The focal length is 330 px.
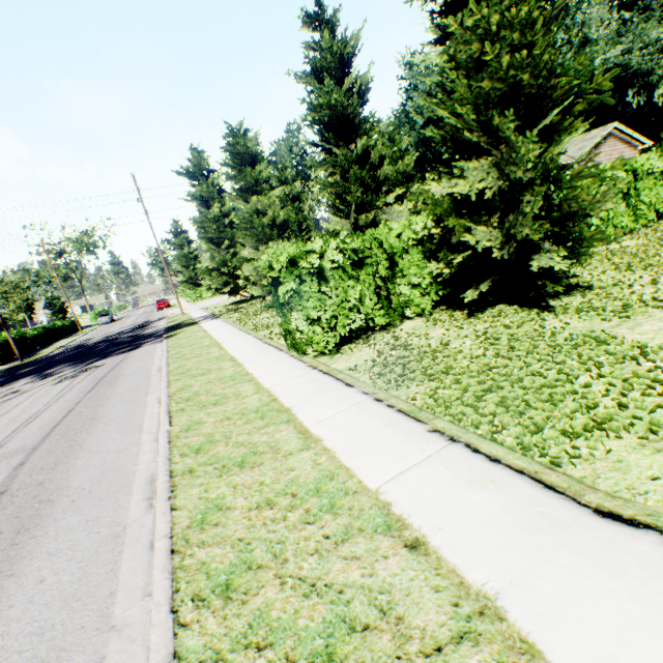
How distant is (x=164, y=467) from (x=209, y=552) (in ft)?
7.05

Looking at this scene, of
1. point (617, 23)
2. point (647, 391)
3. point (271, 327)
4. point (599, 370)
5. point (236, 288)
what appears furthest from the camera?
point (617, 23)

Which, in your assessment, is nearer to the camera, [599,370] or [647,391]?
[647,391]

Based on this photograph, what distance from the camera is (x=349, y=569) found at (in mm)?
2615

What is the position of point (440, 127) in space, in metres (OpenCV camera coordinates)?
(16.78, -31.26, 50.91)

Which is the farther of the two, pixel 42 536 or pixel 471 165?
pixel 471 165

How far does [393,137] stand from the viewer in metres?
22.9

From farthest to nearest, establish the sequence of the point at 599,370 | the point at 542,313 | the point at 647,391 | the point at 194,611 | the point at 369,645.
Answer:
the point at 542,313
the point at 599,370
the point at 647,391
the point at 194,611
the point at 369,645

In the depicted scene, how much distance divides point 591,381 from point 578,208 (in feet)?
17.0

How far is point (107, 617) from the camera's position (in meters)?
2.86

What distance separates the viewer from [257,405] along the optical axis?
6168 mm

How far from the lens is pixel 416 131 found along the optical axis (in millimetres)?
52656

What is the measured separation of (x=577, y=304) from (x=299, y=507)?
7.53m

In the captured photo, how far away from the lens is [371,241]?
334 inches

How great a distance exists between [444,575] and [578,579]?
84 cm

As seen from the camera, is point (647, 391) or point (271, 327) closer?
point (647, 391)

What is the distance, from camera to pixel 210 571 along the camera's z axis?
2.92 metres

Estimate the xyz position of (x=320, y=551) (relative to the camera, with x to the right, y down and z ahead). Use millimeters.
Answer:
(-93, 1882, 2834)

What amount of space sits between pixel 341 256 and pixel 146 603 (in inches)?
260

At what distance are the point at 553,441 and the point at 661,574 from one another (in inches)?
58.7

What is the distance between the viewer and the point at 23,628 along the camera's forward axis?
2.96 meters

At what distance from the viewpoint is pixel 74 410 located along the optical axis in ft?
30.4

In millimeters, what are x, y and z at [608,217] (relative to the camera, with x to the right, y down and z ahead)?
(10586, -4373, 12664)
